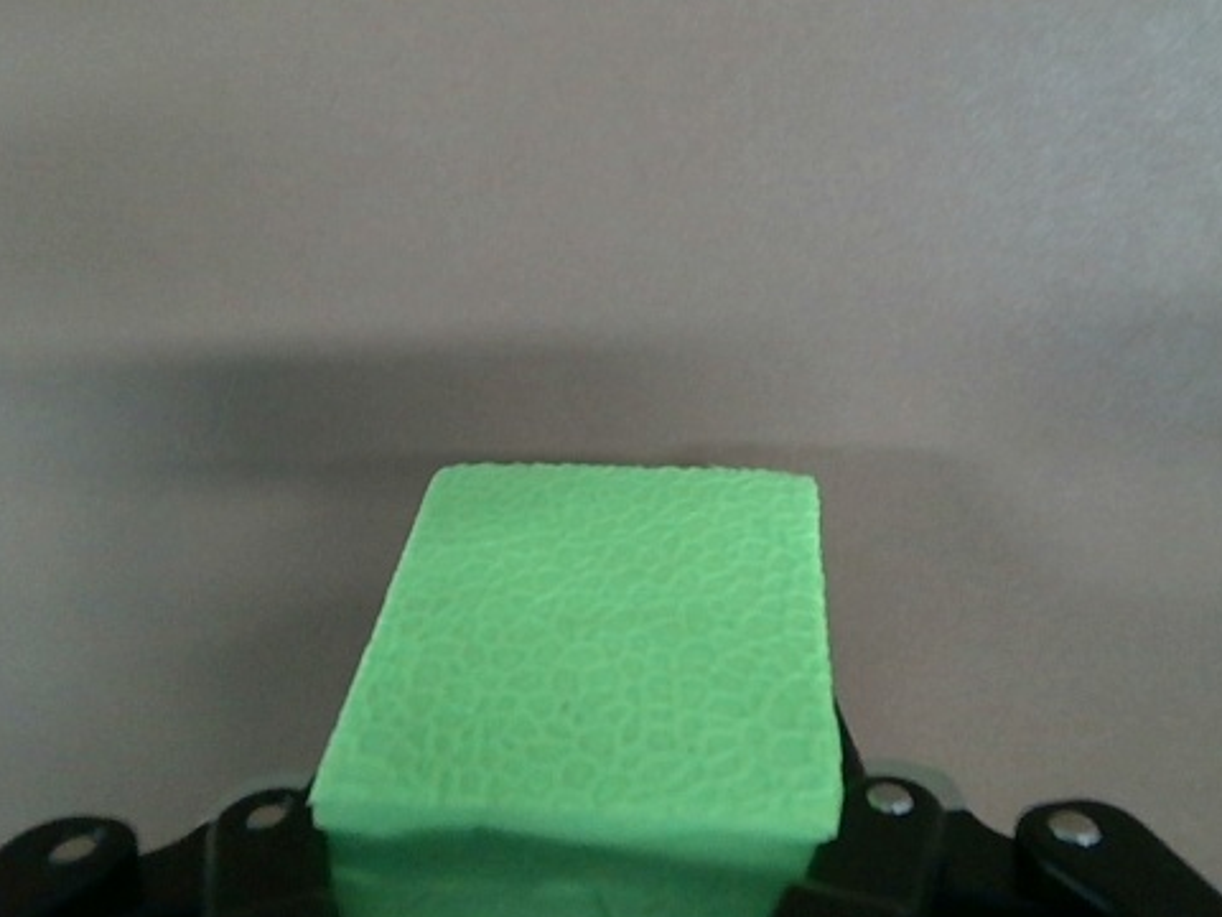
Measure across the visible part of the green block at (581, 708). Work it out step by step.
Real size ≈ 5.7 cm
Edges: (344, 708), (833, 708)
Size in the image = 833 - 344 = 489 px
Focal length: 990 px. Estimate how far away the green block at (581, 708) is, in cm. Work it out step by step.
Distance from the camera = focal length × real size / size in the image = 990 × 5.7 / 489 = 11.5 cm
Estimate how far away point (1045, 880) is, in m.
0.101
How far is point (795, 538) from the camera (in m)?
0.137
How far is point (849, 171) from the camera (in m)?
0.204
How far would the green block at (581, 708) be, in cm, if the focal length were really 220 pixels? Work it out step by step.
Distance from the camera = focal length × real size / size in the image = 220 × 5.7 / 489 = 2.6 cm
